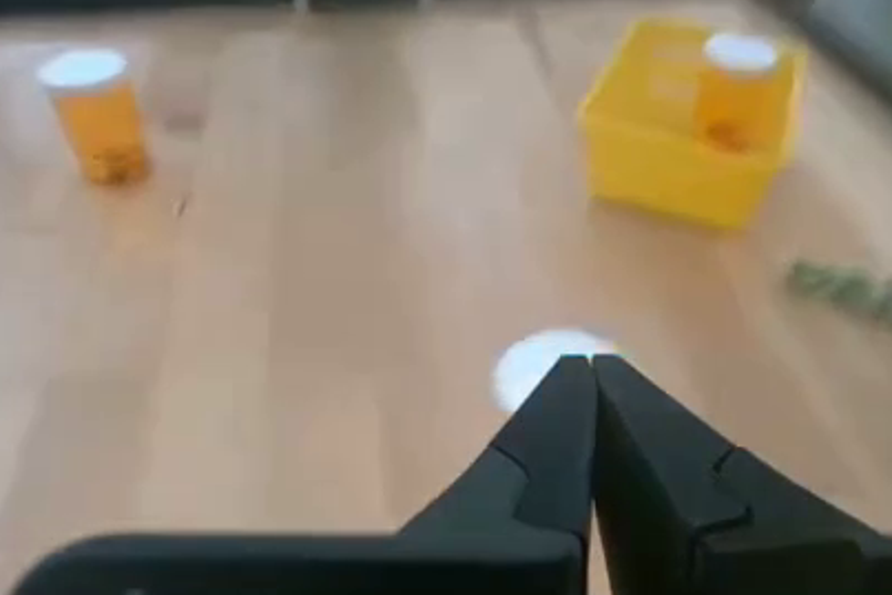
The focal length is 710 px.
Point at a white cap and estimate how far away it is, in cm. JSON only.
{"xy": [85, 69], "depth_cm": 38.1}
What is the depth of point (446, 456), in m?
0.29
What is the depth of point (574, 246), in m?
0.39
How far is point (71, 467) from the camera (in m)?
0.28
